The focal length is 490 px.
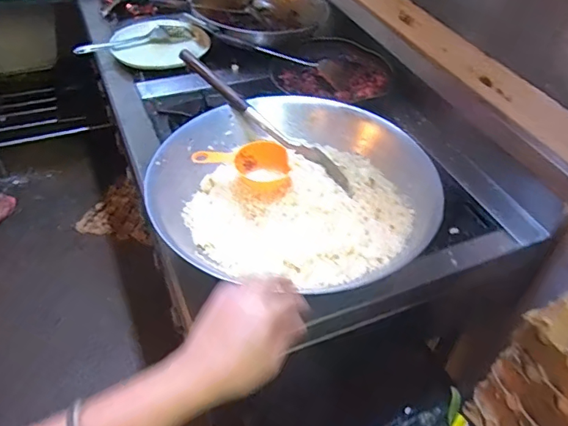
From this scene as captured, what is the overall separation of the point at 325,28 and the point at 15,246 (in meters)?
1.350

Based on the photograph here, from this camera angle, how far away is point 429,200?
0.793 metres

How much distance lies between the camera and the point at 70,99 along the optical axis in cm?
206.1

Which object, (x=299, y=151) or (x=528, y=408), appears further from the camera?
(x=299, y=151)

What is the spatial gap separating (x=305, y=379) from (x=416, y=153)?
2.305 feet

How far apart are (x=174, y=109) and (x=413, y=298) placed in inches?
26.98

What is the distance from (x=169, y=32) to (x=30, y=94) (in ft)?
3.646

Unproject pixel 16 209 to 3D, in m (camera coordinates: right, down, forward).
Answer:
(-1.048, -0.015, 1.922)

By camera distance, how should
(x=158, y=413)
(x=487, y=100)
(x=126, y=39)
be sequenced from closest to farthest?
1. (x=158, y=413)
2. (x=487, y=100)
3. (x=126, y=39)

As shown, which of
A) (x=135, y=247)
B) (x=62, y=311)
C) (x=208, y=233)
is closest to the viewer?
(x=208, y=233)

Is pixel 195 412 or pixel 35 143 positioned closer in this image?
pixel 195 412

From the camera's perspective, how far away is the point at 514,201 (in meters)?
0.955

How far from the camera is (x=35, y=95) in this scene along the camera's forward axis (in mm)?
2190

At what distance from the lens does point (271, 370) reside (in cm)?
43.7

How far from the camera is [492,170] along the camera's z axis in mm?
997

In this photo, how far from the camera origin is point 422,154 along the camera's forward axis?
2.687 feet

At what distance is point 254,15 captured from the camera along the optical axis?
1.409 metres

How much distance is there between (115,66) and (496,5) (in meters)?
0.937

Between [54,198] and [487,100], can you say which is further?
[54,198]

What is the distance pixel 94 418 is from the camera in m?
0.383

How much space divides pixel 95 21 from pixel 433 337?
1.288m

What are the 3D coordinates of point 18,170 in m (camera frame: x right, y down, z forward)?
(-1.103, -0.178, 2.029)

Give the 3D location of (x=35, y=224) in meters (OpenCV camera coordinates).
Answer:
(-0.947, 0.042, 1.870)
